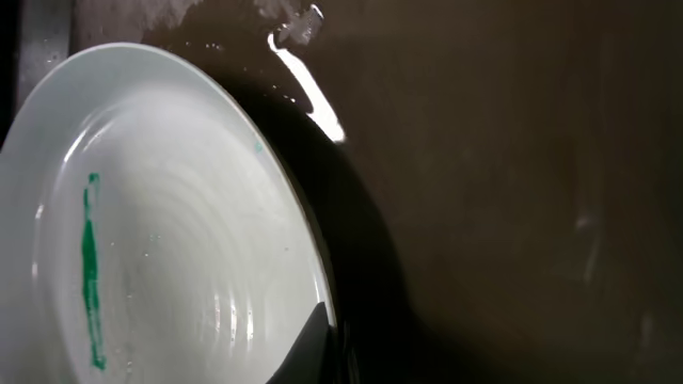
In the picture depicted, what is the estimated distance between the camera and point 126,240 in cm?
13.3

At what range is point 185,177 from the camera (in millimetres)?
117

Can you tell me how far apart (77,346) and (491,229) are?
0.570 feet

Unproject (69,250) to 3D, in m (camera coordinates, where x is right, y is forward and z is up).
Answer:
(-0.117, 0.149, -0.026)

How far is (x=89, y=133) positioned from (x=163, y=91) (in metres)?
0.047

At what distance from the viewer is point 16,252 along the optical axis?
153 millimetres

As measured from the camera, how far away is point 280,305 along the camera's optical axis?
10.3cm

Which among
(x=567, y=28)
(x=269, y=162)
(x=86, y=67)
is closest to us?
(x=567, y=28)

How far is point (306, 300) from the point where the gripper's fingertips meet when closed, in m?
0.010

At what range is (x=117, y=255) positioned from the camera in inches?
5.32

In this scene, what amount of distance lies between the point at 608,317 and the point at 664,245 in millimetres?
19

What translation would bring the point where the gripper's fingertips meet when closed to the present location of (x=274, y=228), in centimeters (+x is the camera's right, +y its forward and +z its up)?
(-1.9, 0.8, 2.4)

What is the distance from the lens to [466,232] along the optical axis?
0.087 meters

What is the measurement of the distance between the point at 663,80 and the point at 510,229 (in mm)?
42

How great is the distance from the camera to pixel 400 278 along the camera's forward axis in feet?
0.309

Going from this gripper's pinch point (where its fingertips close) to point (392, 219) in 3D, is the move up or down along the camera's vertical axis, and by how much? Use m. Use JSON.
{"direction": "up", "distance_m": 0.027}

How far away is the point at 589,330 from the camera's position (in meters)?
0.076

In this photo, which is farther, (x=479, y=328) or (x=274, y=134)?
(x=274, y=134)

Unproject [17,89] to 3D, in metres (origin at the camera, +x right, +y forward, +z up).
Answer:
(-0.156, 0.167, 0.049)

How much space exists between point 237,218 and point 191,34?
0.237ft

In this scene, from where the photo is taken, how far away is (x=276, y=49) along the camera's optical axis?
0.110 metres

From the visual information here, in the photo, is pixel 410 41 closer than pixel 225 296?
Yes

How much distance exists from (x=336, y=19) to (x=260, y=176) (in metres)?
0.051

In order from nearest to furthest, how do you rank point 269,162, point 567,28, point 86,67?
point 567,28 → point 269,162 → point 86,67

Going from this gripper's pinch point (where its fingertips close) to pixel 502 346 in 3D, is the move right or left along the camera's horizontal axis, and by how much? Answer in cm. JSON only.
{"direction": "right", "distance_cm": 4.0}

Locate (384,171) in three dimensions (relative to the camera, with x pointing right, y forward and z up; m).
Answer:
(0.013, 0.096, 0.005)

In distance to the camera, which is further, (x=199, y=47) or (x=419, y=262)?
(x=199, y=47)
